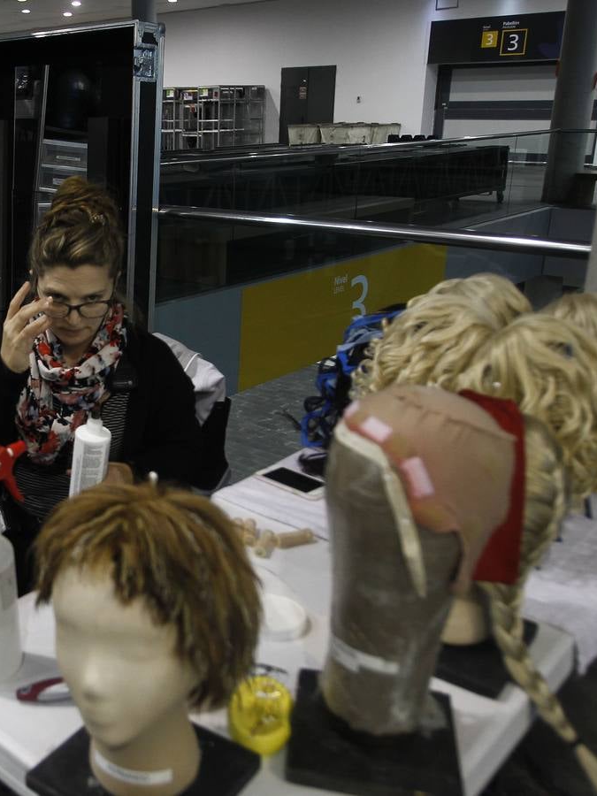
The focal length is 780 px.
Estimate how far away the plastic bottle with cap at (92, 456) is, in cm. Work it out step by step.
Edge pixels: (90, 417), (81, 492)
Real size: about 10.8 cm
Size in pixels = sqrt((90 - 81)^2 + (492 - 417)^2) = 76 px
Distance from the camera = focal length * real size / size in pixels = 780 * 10.8 / 76 = 110.8 cm
